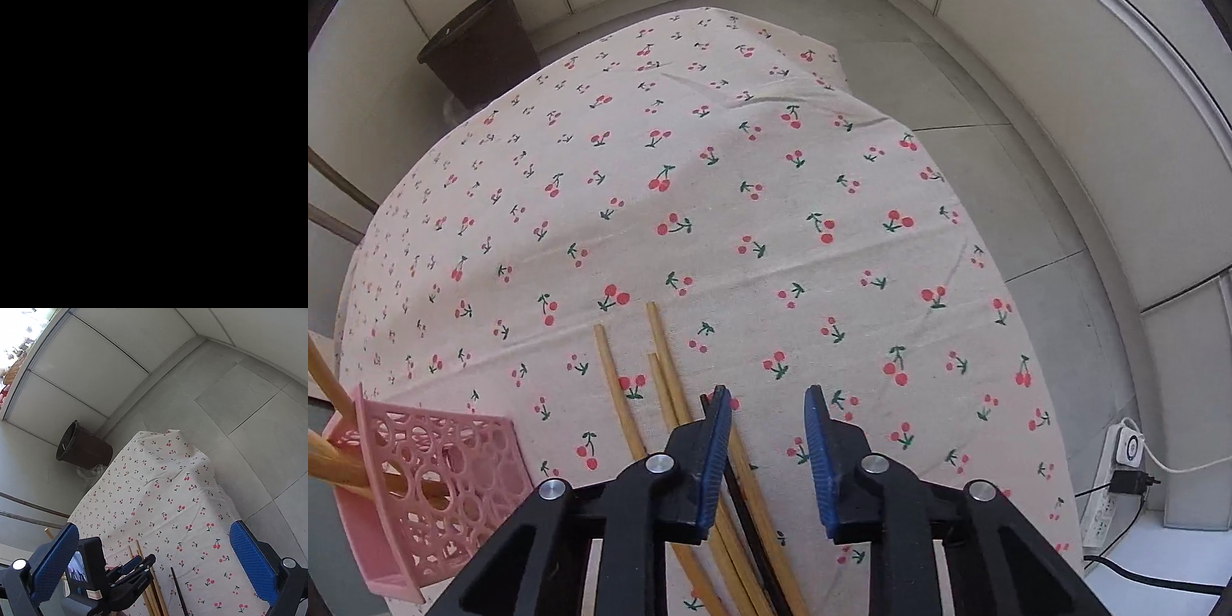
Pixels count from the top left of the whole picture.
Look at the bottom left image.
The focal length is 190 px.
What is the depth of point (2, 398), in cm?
89.2
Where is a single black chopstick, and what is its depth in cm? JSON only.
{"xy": [184, 600], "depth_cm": 27.8}
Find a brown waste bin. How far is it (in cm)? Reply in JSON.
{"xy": [83, 450], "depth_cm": 101.7}
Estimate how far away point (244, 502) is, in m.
0.529
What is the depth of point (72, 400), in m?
1.036
